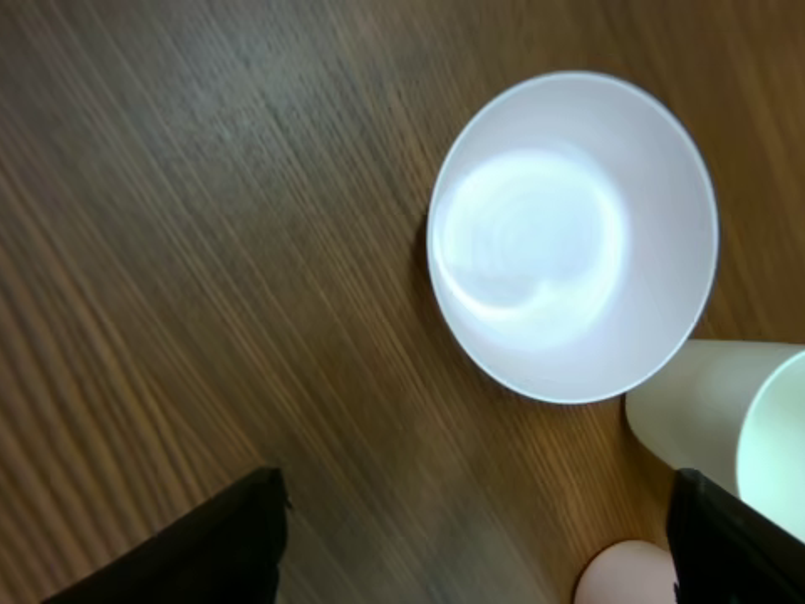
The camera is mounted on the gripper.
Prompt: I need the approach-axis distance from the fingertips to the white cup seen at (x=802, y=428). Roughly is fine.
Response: 11 centimetres

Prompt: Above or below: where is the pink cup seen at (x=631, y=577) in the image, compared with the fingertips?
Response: below

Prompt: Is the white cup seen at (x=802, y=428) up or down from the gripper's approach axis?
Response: down

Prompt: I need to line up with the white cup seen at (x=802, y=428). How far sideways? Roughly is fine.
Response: 14 centimetres to the right

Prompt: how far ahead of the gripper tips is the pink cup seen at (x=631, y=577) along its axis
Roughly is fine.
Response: 9 centimetres

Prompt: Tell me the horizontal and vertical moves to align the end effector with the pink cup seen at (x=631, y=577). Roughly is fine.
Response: 7 centimetres to the right, then 15 centimetres down

